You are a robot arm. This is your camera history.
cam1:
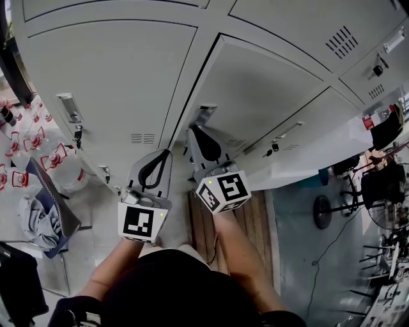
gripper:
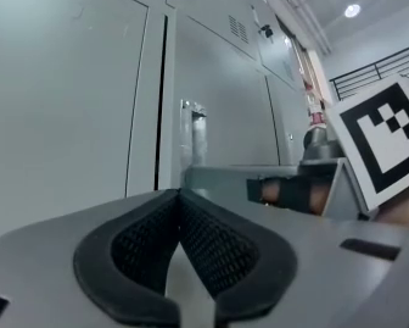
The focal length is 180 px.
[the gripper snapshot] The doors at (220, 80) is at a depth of 0.278 meters.
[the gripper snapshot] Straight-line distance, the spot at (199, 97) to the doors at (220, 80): 0.066 meters.
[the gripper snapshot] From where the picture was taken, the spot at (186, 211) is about 0.110 meters away.
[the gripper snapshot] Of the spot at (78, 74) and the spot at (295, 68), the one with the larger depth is the spot at (295, 68).
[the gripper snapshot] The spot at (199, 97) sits 0.241 meters from the camera.
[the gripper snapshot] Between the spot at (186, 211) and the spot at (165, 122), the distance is 0.122 meters.
